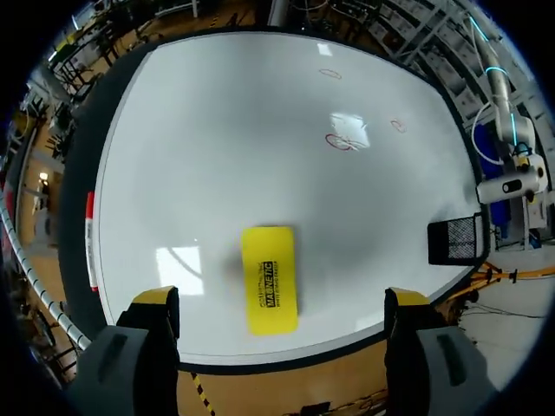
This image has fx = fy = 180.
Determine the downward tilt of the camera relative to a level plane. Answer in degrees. 77°.
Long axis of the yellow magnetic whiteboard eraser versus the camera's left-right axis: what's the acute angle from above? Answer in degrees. 87°.
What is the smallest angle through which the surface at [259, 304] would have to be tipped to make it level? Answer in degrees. 2°.
